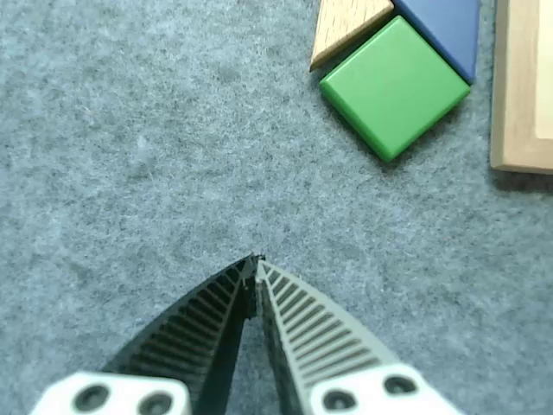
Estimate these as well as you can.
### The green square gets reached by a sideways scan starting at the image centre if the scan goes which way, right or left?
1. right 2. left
1.

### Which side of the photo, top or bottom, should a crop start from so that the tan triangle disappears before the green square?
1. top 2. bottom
1.

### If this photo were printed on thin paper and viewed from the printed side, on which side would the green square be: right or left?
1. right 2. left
1.

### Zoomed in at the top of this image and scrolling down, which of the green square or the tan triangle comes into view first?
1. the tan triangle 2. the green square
1.

